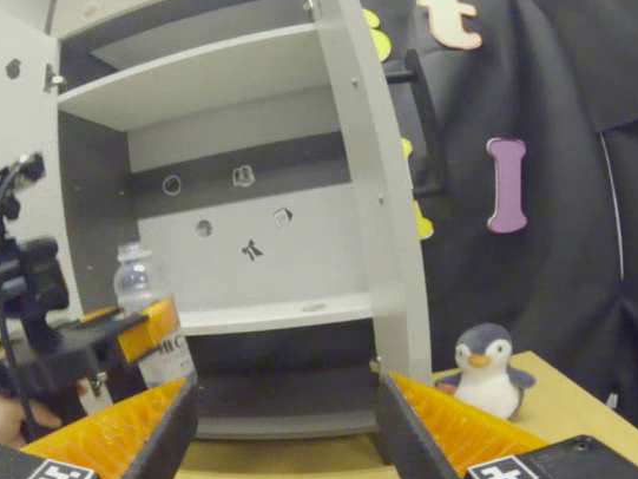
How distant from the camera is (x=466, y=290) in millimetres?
996

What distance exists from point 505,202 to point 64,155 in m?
1.049

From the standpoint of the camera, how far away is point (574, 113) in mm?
875

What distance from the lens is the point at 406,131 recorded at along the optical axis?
37.73 inches

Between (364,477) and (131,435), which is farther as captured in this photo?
(364,477)

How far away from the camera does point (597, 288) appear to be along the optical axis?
0.926 m

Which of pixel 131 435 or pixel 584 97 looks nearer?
pixel 131 435

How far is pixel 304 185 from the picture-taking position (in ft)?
2.604

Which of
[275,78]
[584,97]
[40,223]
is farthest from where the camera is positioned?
[584,97]

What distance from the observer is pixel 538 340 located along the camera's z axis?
39.05 inches

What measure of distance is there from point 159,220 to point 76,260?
0.287 m

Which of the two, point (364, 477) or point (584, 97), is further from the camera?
point (584, 97)

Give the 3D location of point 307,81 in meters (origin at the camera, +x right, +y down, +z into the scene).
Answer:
(-0.017, -0.359, 0.700)

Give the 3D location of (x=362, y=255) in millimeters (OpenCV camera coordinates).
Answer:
(93, 38, 795)

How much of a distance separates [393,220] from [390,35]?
3.339ft

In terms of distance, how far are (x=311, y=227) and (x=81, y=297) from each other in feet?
1.593

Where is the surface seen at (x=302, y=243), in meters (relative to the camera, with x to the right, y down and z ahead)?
(-0.035, 0.010, 0.804)

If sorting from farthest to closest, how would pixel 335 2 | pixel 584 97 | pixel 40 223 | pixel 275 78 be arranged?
1. pixel 584 97
2. pixel 275 78
3. pixel 40 223
4. pixel 335 2

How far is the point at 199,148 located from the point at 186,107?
11.4cm

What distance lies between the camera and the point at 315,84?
28.17 inches

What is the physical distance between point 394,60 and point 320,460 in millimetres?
1128

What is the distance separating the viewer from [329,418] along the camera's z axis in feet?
1.834

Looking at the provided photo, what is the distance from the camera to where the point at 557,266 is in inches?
37.54
